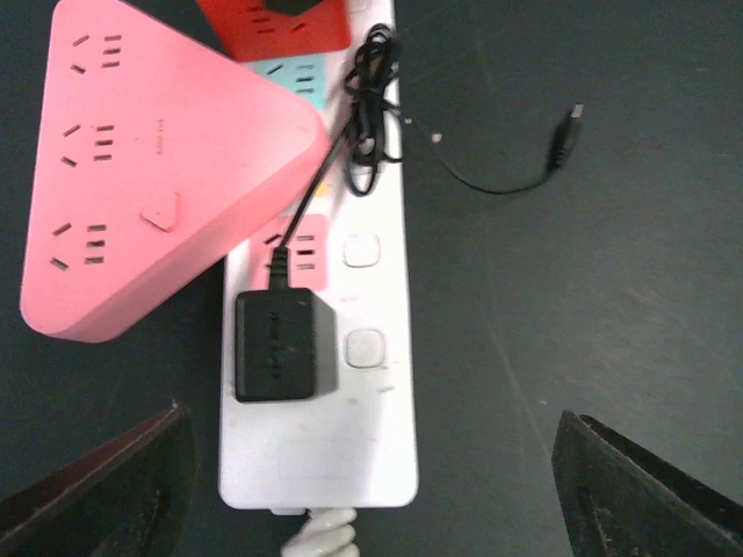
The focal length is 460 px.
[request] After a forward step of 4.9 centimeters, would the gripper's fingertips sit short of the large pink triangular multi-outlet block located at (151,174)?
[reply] yes
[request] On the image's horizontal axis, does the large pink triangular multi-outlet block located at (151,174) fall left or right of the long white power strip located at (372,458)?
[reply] left
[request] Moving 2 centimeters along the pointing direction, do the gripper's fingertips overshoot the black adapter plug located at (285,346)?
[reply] no
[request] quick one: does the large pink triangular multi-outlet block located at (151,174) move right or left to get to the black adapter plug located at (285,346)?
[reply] right
